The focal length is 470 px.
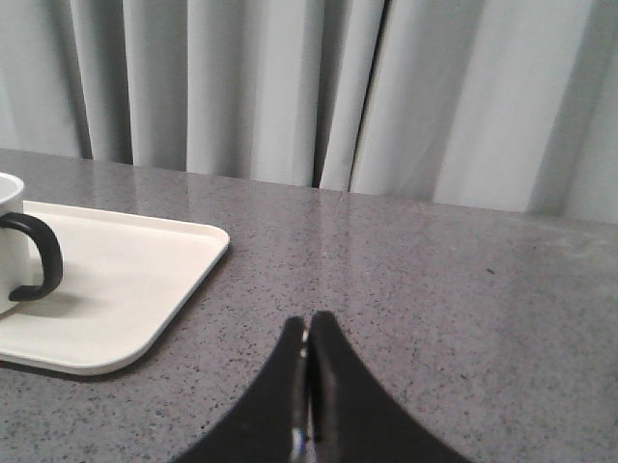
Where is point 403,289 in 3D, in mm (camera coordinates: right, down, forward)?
(87, 62, 425)

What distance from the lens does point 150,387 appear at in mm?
292

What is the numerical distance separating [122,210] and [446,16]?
1.480ft

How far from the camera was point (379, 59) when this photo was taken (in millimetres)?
601

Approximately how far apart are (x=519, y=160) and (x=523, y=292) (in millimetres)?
243

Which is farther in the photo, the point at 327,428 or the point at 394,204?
the point at 394,204

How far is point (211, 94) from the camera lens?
2.128 ft

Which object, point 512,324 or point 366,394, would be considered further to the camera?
point 512,324

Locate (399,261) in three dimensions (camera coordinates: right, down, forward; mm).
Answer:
(93, 41, 475)

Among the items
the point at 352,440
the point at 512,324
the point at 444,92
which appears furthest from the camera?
the point at 444,92

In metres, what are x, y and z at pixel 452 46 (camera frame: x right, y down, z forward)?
(0.185, -0.220, 0.606)

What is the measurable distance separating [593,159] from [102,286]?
0.61 m

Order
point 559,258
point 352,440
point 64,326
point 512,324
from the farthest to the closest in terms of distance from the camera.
point 559,258 → point 512,324 → point 64,326 → point 352,440

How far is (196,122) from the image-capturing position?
26.29 inches

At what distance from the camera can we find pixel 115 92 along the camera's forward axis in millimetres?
696

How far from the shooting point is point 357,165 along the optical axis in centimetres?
65.6

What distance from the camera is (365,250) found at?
494mm

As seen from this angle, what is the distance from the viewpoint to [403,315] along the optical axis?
0.39 m

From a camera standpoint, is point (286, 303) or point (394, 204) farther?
point (394, 204)

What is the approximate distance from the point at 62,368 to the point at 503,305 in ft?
1.12

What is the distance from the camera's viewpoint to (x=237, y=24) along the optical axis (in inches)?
24.72

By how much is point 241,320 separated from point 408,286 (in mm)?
157

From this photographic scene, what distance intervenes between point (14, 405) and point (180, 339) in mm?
103
